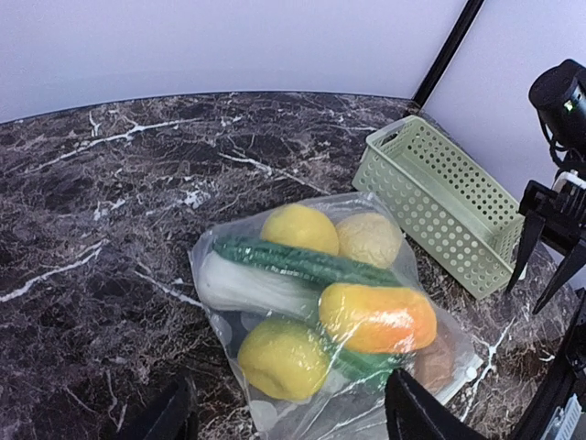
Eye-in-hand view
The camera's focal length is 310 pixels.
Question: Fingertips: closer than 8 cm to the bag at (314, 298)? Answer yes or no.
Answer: no

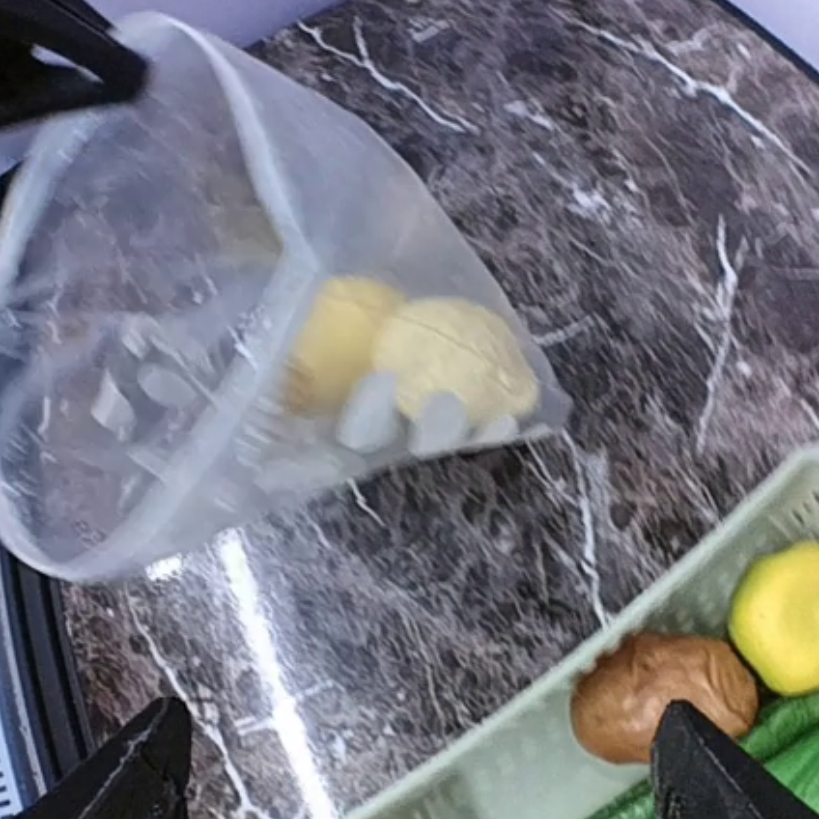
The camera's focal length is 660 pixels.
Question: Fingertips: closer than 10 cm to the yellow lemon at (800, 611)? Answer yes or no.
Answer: no

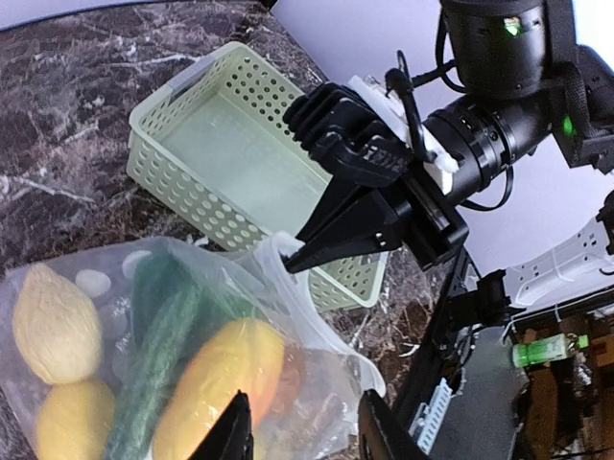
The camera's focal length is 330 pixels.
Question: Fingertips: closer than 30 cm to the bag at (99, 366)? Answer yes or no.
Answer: yes

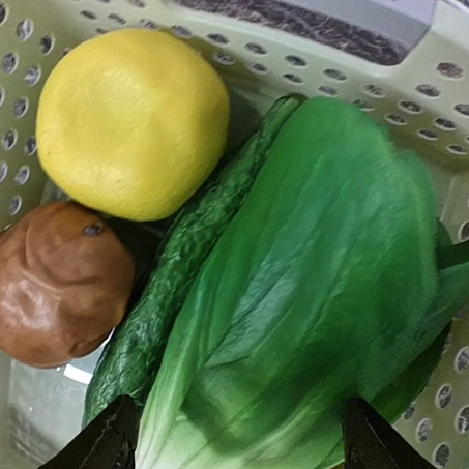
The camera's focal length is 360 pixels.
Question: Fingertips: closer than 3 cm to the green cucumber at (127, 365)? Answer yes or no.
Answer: no

